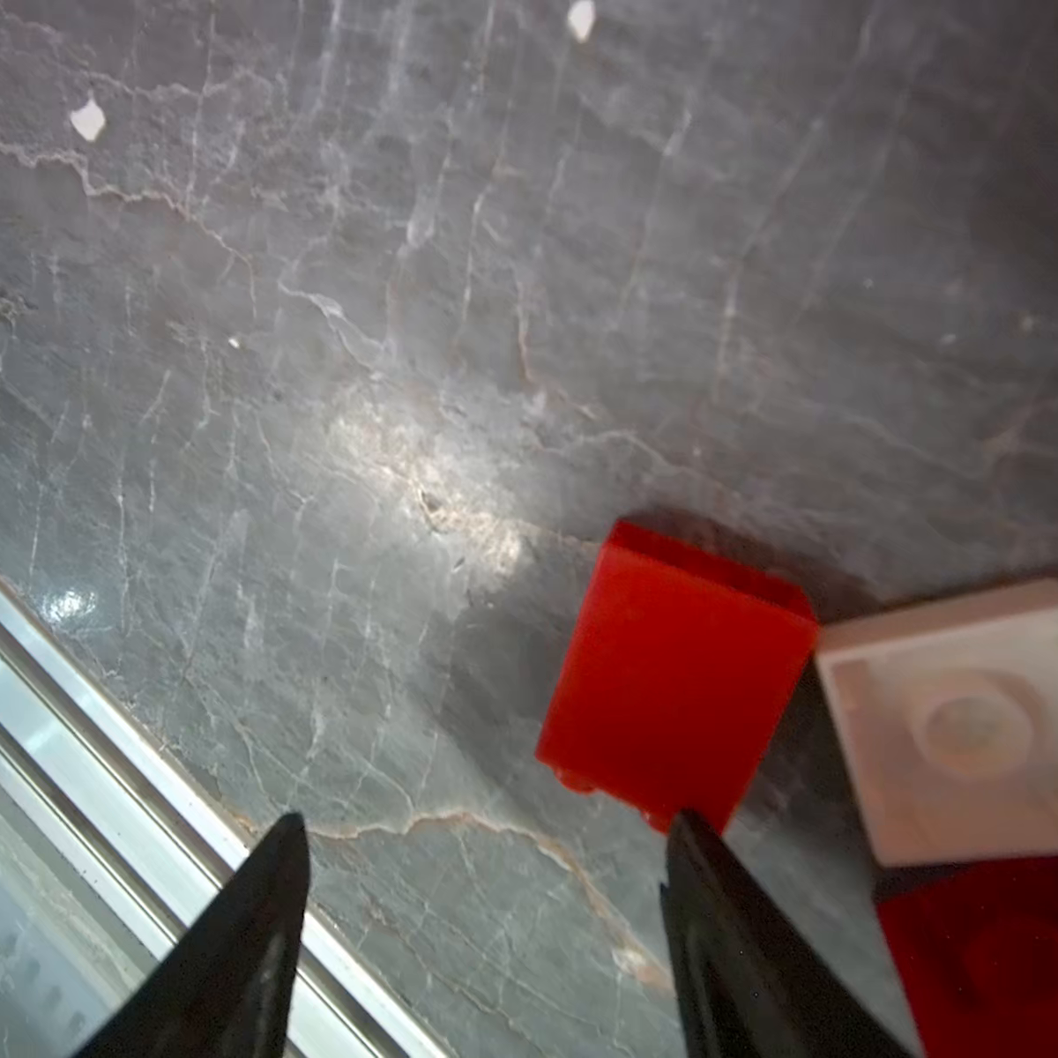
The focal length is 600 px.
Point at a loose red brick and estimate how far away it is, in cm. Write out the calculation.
Location: (666, 677)
Opposite edges: (631, 806), (722, 557)
Size in the image = √((722 - 631)² + (806 - 557)²) = 265 px
Physical size ≈ 4.0 cm
Distance = focal length · physical size / size in the image = 600 · 4.0 / 265 = 9.1 cm
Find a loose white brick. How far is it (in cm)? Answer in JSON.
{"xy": [982, 722], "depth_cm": 8.0}
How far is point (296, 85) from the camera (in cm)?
10.7
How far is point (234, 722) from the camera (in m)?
0.145
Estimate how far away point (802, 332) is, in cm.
8.9
